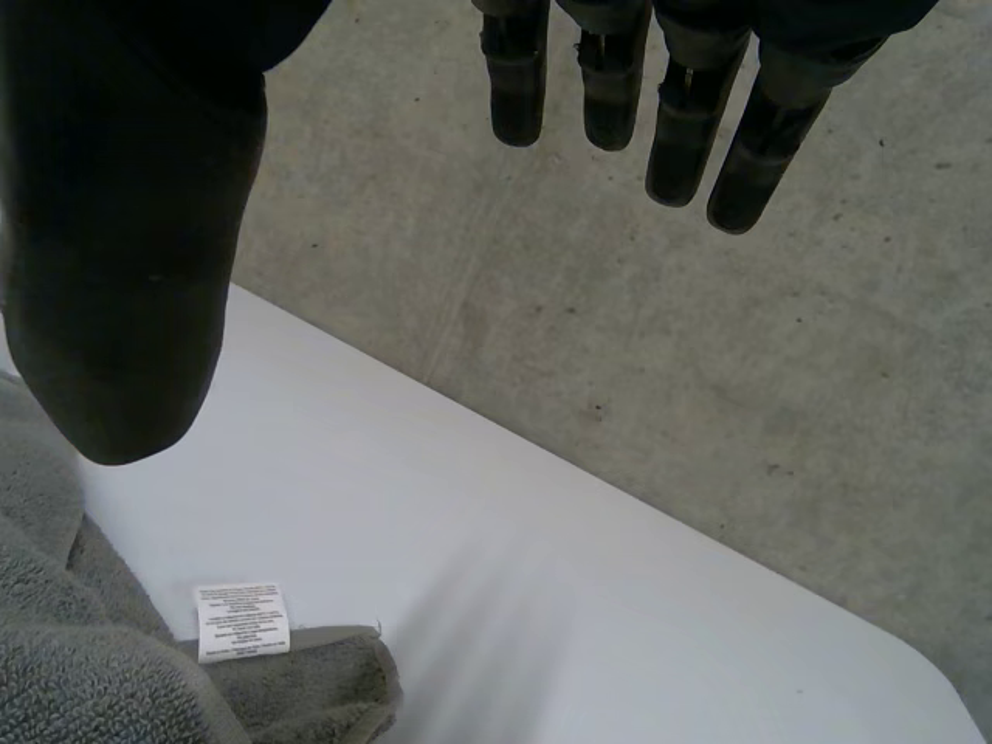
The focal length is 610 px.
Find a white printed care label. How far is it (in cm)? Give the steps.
Position in the image: (242, 616)
Edge pixels: (199, 624), (287, 620)
Size in pixels = √((287 − 199)² + (624 − 620)²) = 88 px
True size ≈ 4.4 cm
Distance from the camera = focal length × true size / size in pixels = 610 × 4.4 / 88 = 30.5 cm
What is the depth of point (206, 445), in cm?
49.9
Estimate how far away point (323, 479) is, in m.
0.52
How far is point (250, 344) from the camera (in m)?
0.70
